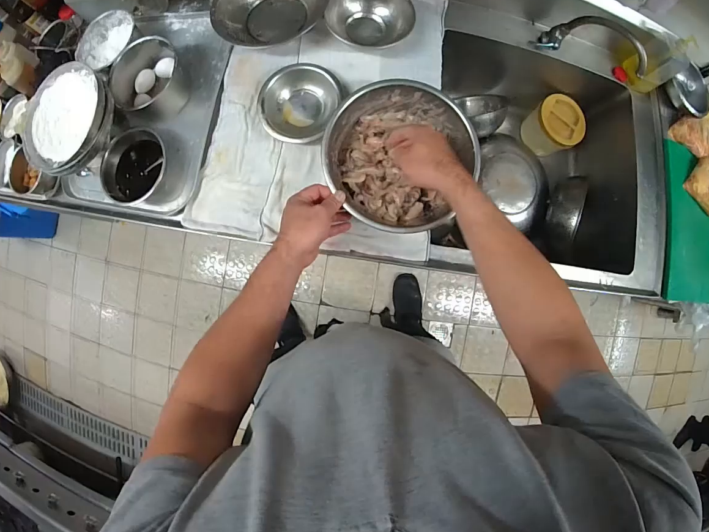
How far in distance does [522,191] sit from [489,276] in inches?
20.00

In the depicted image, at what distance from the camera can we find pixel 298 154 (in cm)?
66.3

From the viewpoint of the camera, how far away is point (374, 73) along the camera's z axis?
2.127 ft

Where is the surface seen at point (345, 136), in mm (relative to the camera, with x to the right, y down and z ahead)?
(-14, -228, 635)

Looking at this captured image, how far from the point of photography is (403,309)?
1.54m

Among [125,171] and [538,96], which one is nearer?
[125,171]

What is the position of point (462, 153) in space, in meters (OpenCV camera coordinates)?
(0.188, -0.192, 0.613)

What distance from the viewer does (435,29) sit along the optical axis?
2.167 ft

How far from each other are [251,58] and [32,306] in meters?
2.23

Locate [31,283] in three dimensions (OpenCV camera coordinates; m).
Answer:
(-2.019, 0.164, 1.719)

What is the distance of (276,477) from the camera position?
0.769ft

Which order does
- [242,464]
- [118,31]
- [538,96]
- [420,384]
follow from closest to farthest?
[242,464] → [420,384] → [118,31] → [538,96]

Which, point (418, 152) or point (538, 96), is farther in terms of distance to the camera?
point (538, 96)

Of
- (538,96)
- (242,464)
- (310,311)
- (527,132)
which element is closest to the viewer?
(242,464)

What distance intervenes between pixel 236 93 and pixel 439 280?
1.18 meters

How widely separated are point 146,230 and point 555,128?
170.2 centimetres

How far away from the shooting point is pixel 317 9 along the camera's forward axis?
0.61 meters

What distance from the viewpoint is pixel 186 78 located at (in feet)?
2.18

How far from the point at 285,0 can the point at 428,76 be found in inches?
14.00

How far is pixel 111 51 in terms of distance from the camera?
0.64 m

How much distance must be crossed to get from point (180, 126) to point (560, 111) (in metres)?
0.94

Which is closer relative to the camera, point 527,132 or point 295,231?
point 295,231

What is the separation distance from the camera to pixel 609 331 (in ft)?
5.61
